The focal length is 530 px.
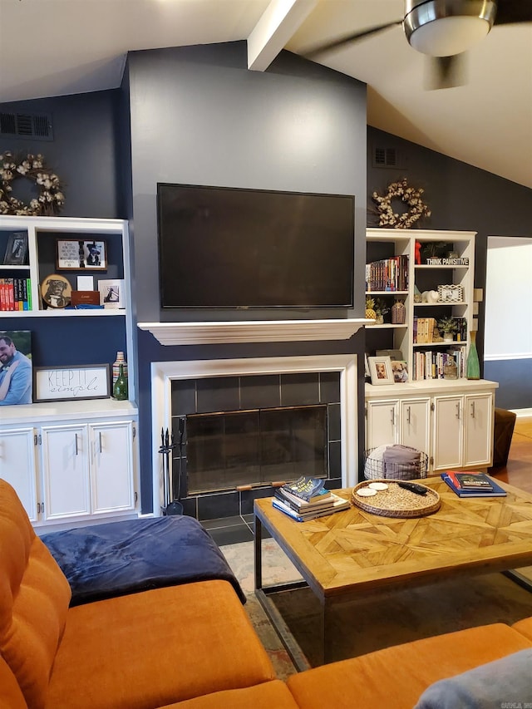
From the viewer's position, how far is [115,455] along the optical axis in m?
3.48

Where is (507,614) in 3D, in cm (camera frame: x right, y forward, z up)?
(115, 254, -124)

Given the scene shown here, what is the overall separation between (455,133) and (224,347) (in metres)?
2.57

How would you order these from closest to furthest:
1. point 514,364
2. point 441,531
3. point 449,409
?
point 441,531
point 449,409
point 514,364

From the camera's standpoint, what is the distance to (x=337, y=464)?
3.97m

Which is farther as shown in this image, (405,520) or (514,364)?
(514,364)

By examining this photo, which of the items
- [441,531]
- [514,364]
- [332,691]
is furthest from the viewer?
[514,364]

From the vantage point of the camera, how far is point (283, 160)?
12.0ft

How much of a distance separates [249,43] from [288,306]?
173cm

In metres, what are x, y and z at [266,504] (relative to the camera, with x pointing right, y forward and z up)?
(0.00, 2.71, -0.76)

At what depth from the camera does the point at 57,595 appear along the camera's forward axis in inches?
68.9

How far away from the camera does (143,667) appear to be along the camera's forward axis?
1.54 meters

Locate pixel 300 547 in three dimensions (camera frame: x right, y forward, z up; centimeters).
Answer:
(14, 221, -80)

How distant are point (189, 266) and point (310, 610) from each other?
212 cm

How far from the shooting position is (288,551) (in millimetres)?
2238

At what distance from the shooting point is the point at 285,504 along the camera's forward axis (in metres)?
2.59

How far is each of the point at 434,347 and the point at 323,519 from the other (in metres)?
2.91

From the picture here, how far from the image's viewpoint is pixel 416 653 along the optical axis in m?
1.59

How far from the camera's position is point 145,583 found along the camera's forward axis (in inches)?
78.4

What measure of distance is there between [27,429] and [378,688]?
262 cm

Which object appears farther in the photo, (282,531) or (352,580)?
(282,531)

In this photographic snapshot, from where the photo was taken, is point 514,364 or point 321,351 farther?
point 514,364

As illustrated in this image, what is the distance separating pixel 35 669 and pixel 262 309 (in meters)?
2.57
